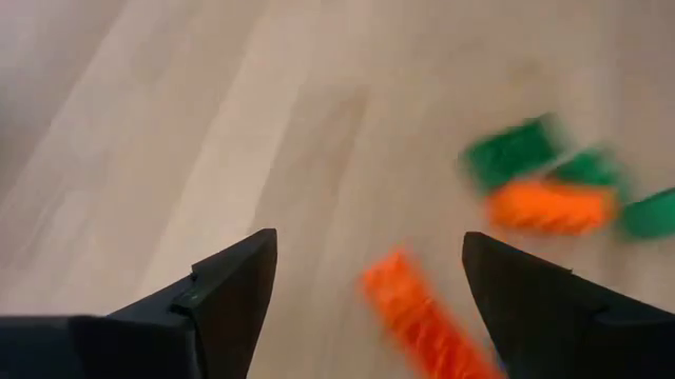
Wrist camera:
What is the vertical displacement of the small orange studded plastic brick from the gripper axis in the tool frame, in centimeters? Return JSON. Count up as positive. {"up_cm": -7.3}
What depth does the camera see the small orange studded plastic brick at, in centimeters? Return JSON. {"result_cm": 18.8}
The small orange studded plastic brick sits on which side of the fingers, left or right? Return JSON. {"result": "right"}
